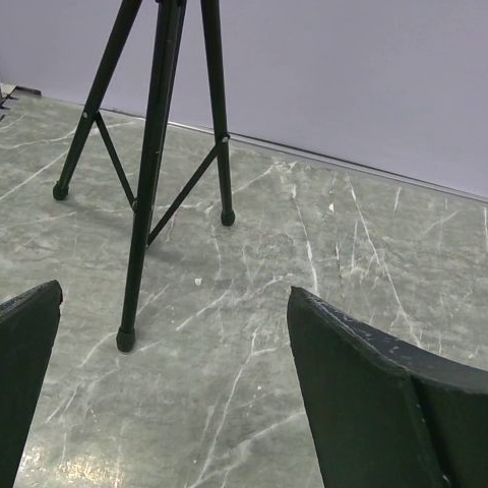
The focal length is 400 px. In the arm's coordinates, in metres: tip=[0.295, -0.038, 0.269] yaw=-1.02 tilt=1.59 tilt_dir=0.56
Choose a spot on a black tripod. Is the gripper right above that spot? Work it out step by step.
Black tripod: at (141, 202)
Going straight down, the gripper lands at: (122, 455)
Gap right in the image: about -0.014 m (measured in the arm's xy plane; from this camera angle, the point appears right of the landing spot)
Gap up in the image: about 0.146 m
Image right, in the arm's axes = (cos(yaw), sin(yaw)) = (cos(-1.02), sin(-1.02)) = (0.523, -0.852)
Image up, in the arm's axes = (-sin(yaw), cos(yaw)) = (0.852, 0.523)
Move = gap right * image right + gap up * image up = -0.014 * (0.523, -0.852) + 0.146 * (0.852, 0.523) = (0.117, 0.088) m
New position = tip + move = (0.295, -0.038) + (0.117, 0.088) = (0.412, 0.050) m
Distance to move = sqrt(0.117^2 + 0.088^2) = 0.146 m
Lined up (within 0.02 m)? 0.146 >= 0.02, so no
